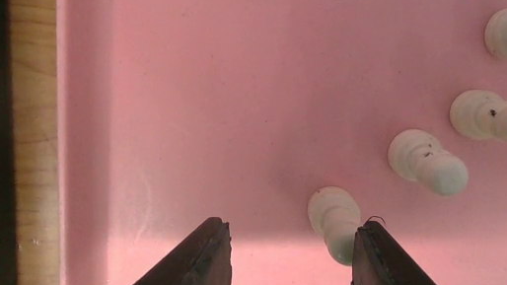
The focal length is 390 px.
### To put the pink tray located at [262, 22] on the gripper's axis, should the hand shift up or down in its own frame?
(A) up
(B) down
(A) up

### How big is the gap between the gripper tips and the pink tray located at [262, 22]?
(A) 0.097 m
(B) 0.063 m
(B) 0.063 m

